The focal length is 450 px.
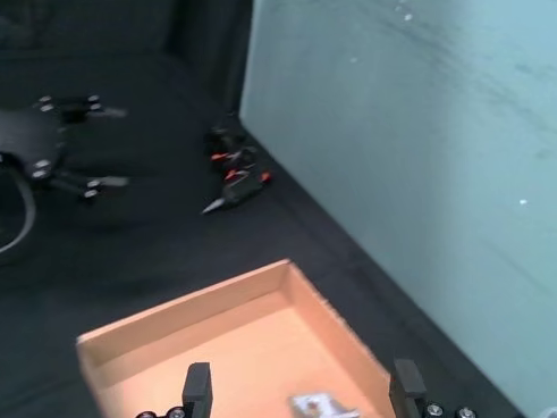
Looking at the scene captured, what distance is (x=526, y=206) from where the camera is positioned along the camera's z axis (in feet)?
2.124

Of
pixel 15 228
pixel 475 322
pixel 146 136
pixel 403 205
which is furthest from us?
pixel 403 205

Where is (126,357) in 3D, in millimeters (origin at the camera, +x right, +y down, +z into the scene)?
(-125, 122, 361)

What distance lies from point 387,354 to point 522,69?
17.36 inches

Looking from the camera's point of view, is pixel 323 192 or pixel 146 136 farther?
pixel 323 192

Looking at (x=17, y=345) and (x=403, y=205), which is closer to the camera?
(x=17, y=345)

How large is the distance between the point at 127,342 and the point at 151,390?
0.043 m

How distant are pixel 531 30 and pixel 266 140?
2.240ft

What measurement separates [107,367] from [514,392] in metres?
0.664

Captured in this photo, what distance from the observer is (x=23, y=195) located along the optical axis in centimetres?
46.6

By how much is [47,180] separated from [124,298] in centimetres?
12.5

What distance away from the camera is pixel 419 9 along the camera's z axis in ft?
2.389

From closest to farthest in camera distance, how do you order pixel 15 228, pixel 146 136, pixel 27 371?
pixel 27 371 < pixel 15 228 < pixel 146 136

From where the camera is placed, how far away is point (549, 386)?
2.209ft

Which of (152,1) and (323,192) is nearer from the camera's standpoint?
(152,1)

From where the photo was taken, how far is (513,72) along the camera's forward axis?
0.626m

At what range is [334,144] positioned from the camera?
37.65 inches

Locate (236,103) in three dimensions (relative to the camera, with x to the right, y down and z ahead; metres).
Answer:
(-0.106, -0.264, 1.131)

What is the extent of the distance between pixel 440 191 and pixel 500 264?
15.0 cm

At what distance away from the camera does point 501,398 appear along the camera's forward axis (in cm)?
42.5

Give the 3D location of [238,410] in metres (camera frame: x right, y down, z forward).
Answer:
(-0.032, 0.160, 0.350)

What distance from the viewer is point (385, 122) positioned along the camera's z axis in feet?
2.723

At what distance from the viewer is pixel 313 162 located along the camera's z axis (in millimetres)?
1028
